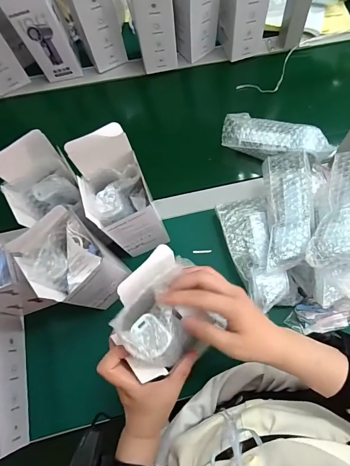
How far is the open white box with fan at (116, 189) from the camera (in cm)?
46.6
